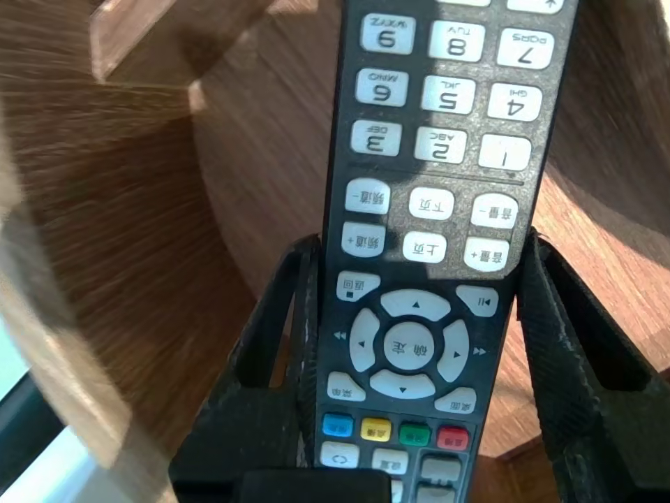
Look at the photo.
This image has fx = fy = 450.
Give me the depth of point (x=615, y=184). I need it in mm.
about 176 millimeters

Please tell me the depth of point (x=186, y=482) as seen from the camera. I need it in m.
about 0.063 meters

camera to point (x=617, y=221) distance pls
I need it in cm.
about 18.1 centimeters

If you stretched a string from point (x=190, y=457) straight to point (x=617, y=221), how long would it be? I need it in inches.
about 7.3 inches

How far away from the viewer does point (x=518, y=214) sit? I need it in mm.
about 99 millimeters

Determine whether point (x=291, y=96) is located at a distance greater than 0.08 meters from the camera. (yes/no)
yes

